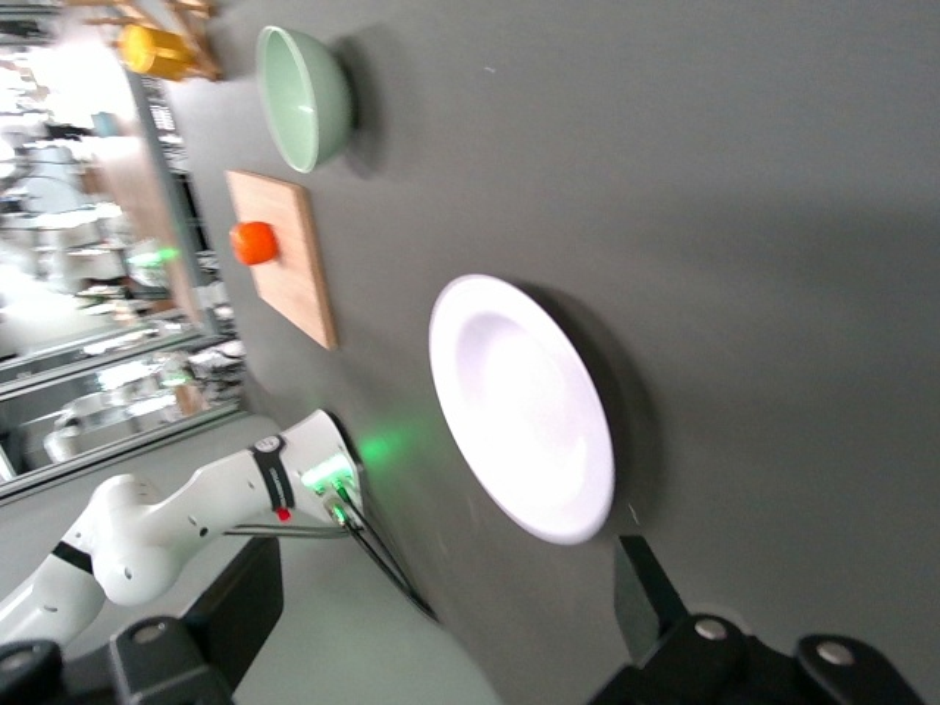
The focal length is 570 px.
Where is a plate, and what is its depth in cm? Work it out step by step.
Position in the image: (520, 403)
Edge pixels: (458, 280), (588, 538)
Span in the image = √((588 - 458)² + (538 - 280)²) = 289 px
Actual span ≈ 21.8 cm
Distance = focal length · actual span / span in the image = 570 · 21.8 / 289 = 43.0 cm
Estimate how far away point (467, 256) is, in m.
0.49
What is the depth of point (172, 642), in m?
0.10
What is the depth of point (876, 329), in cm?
24.4
